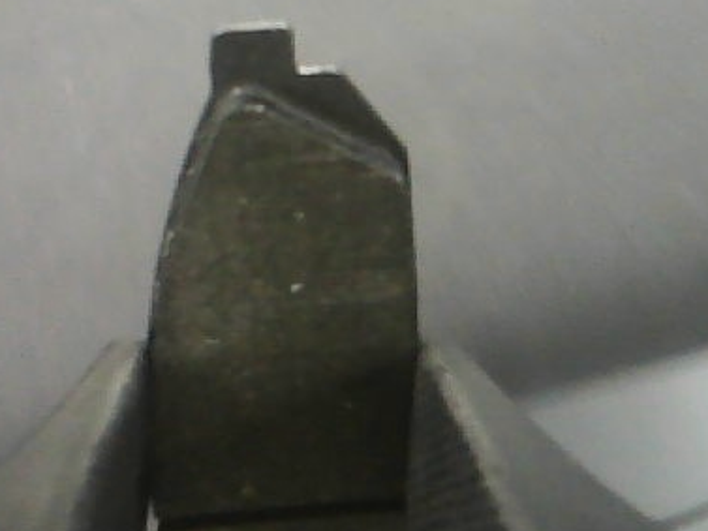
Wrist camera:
(1) Between pixel (400, 511) and pixel (36, 100), what's closest to the camera?
Solution: pixel (400, 511)
(2) How far does pixel (515, 453) lie from the point of view of this shot?
Solution: 8.9 centimetres
(3) How far from the camera would you say pixel (263, 91) is?
Solution: 11.1 centimetres
